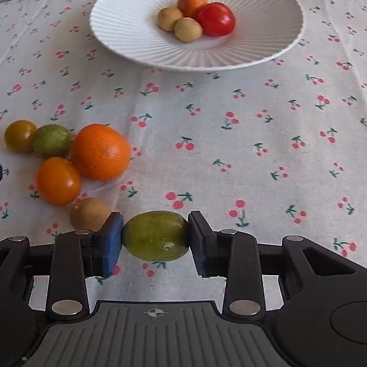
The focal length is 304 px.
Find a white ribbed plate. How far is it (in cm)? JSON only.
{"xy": [140, 28], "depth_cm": 29.8}
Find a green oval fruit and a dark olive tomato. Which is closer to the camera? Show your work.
Green oval fruit: pixel (155, 235), depth ≈ 12.3 cm
Dark olive tomato: pixel (20, 135), depth ≈ 23.7 cm
Comparison: 12.3 < 23.7
Closer to the camera: green oval fruit
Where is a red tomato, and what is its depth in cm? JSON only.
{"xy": [216, 20], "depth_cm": 27.9}
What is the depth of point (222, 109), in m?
0.247
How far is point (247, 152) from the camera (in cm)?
21.8
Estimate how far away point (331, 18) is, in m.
0.309
